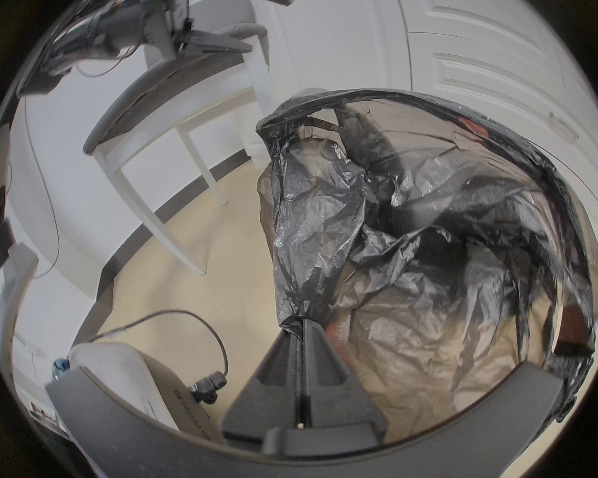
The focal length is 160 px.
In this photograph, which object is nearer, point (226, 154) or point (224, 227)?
point (224, 227)

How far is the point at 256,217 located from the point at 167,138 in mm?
710

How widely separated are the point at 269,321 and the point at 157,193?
0.916m

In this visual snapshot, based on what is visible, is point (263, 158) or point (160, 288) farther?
point (263, 158)

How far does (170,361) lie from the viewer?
0.863ft

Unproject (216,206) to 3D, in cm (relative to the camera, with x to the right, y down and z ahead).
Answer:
(-38.3, -15.3, 69.2)

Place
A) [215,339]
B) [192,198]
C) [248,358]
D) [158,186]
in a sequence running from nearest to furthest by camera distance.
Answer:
[248,358] < [215,339] < [158,186] < [192,198]

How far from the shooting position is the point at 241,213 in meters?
0.596

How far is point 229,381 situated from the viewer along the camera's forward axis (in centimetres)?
23.0

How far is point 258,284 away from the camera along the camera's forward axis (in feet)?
1.209

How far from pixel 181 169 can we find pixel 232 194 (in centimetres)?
38.4

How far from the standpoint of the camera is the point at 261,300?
33.8 centimetres

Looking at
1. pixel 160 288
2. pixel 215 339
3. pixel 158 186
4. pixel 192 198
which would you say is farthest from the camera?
pixel 192 198

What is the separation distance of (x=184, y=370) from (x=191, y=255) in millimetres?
293

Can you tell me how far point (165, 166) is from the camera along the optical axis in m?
0.668

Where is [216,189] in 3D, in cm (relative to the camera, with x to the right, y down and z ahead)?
(-35.8, -22.1, 63.9)

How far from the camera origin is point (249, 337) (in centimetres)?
28.5

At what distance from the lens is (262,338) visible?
280 mm

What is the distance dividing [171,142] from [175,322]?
2.849 ft

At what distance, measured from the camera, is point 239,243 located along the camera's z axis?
0.482 m

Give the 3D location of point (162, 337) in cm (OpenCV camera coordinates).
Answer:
(-36.6, 26.3, 30.9)

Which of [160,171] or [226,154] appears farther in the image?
[226,154]

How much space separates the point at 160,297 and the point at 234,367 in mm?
366
